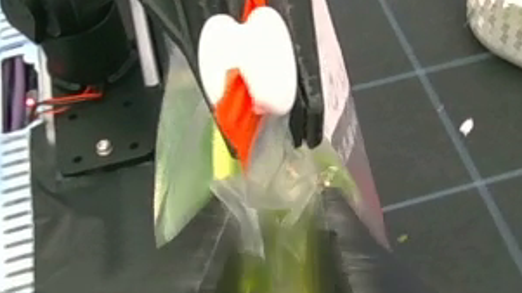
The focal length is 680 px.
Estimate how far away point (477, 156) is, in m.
0.463
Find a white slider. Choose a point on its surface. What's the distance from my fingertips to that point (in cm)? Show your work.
Where the fingertips would meet: at (276, 206), depth ≈ 14.9 cm
White slider: at (257, 47), depth ≈ 10.2 cm
Ahead = object depth - fingertip depth = 10.2 - 14.9 = -4.7 cm
Right of the fingertips ≈ -0.2 cm
Down from the fingertips ≈ -2.9 cm
Total distance = √(ahead² + right² + down²) = √((-4.7)² + (-0.2)² + (-2.9)²) = 5.5 cm
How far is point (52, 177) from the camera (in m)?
0.469
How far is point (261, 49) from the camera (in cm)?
10.2
